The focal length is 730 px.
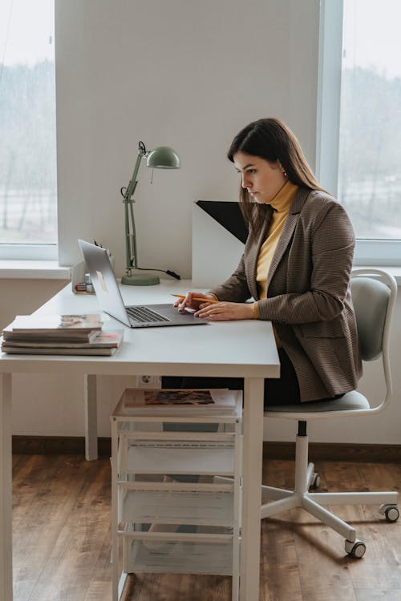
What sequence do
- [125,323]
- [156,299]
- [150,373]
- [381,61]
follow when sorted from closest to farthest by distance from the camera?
[150,373] < [125,323] < [156,299] < [381,61]

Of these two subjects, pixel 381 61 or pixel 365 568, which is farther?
pixel 381 61

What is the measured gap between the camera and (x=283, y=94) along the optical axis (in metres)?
2.93

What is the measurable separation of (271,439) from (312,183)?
4.18 feet

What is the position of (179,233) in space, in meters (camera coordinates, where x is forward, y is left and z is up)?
(3.06, 0.09, 0.28)

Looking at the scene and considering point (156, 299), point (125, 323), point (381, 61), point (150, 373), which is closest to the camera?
point (150, 373)

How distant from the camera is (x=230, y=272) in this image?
2938mm

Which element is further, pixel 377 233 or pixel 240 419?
pixel 377 233

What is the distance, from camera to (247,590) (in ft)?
6.10

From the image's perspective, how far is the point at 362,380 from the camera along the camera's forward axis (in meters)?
3.07

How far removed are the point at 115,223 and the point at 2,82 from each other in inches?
30.9

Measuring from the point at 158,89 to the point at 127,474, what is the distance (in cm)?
163

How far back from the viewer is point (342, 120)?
3090 millimetres

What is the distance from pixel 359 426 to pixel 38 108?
76.2 inches

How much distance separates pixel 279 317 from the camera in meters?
2.20

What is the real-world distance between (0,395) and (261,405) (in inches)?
25.0

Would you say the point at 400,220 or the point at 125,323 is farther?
the point at 400,220

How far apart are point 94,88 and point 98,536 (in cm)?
174

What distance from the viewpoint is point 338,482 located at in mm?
2916

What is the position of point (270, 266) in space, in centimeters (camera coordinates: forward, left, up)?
(231, -22, 11)

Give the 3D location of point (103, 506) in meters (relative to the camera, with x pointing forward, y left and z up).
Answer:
(2.65, 0.35, -0.75)

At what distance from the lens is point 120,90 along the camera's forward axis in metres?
2.97

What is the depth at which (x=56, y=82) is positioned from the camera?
117 inches
